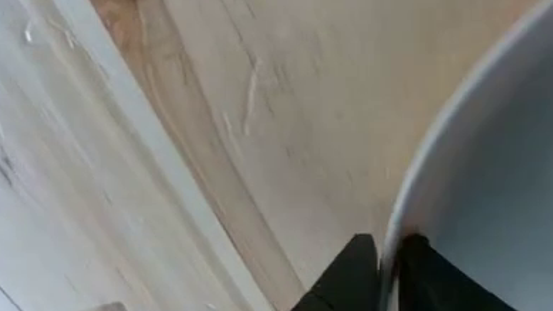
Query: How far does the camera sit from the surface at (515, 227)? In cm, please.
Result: Depth: 10.2 cm.
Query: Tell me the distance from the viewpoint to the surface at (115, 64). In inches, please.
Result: I'd say 4.4 in.
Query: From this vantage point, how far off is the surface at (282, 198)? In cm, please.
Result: Its depth is about 11.5 cm.
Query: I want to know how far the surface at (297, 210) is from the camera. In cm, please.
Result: Roughly 11.5 cm.
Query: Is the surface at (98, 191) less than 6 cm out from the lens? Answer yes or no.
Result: no
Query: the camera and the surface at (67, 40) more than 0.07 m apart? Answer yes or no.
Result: yes
